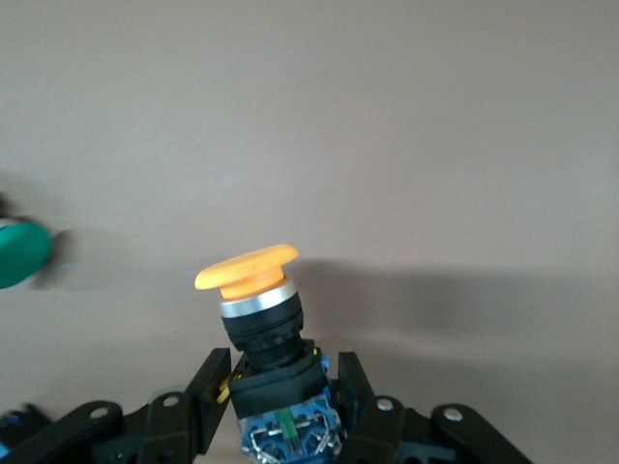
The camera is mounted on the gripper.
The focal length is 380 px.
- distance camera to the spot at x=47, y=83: 8.3in.
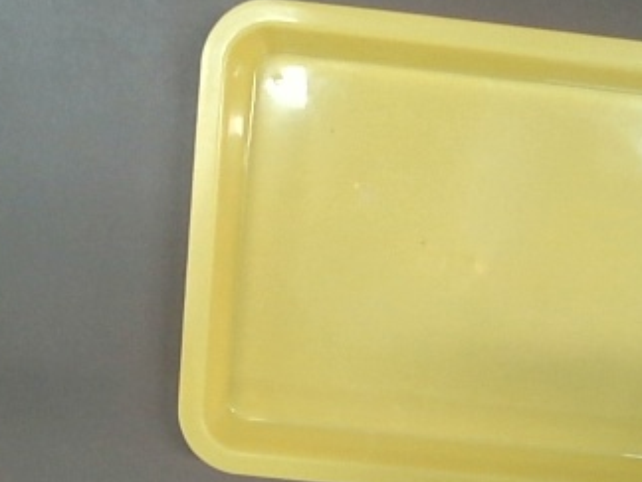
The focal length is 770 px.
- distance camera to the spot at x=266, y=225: 18.0in.
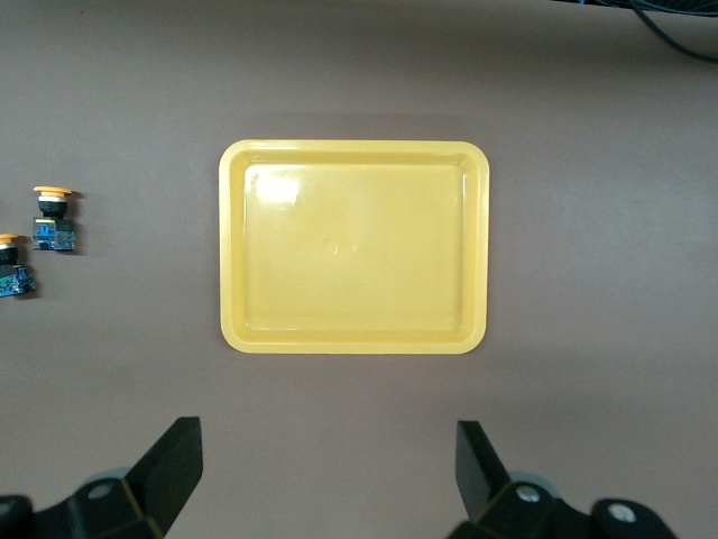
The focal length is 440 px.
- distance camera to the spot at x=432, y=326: 22.6in.
